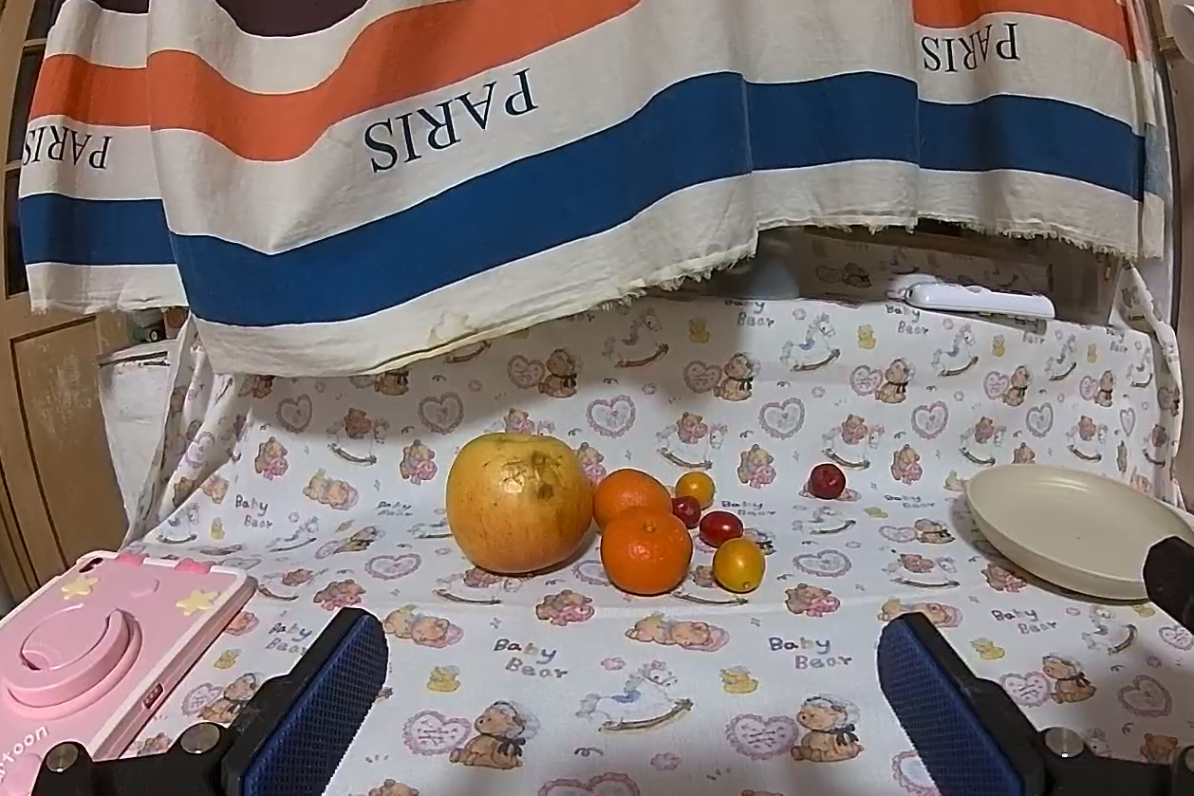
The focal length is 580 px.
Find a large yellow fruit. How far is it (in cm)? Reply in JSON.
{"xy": [517, 490], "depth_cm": 30.3}
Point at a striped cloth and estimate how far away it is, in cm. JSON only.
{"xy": [381, 87], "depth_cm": 30.3}
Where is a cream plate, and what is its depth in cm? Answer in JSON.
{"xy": [1076, 528], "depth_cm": 33.2}
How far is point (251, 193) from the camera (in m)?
0.325
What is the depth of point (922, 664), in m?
0.087
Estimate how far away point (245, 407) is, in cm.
41.7
